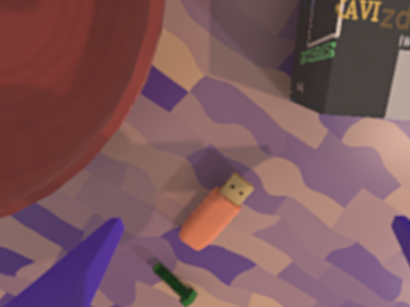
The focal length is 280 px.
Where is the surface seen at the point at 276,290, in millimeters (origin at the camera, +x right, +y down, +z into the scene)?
(43, 81, 153)

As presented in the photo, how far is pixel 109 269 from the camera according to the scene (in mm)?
160

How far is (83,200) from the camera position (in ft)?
0.49

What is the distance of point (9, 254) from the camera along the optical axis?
16.3 cm

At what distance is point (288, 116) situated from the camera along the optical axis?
0.13 meters

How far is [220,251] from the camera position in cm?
15.0

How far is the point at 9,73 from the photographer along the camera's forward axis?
0.439 feet

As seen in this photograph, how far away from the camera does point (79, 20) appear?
0.12m

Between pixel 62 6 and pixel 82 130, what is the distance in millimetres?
50

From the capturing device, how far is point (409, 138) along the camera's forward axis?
0.12 meters

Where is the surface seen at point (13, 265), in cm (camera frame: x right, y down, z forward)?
(-9.5, 5.9, 16.4)
